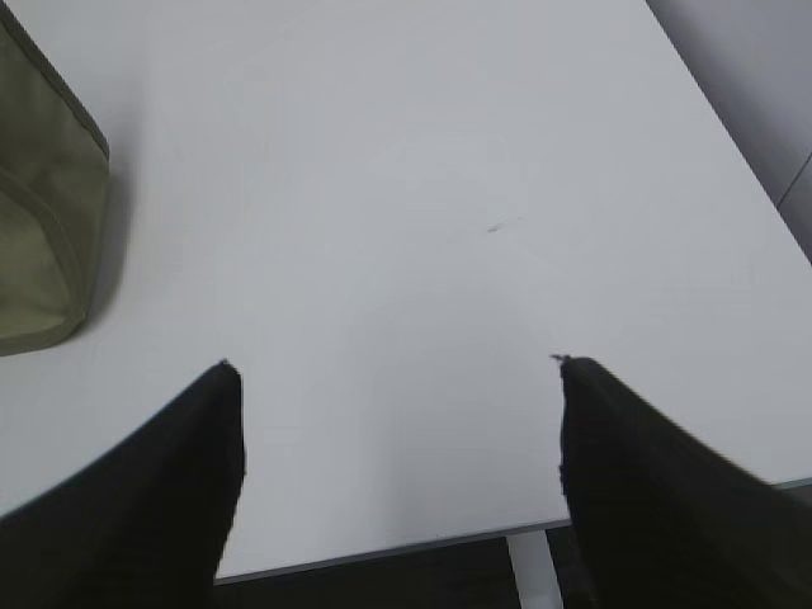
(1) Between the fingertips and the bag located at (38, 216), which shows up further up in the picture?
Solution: the bag located at (38, 216)
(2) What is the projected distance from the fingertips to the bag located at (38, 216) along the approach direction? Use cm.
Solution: 23.3 centimetres
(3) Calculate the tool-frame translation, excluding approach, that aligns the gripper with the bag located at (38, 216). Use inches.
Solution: 7.7 inches left / 1.4 inches down
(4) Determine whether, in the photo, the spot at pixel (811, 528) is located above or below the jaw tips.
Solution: below
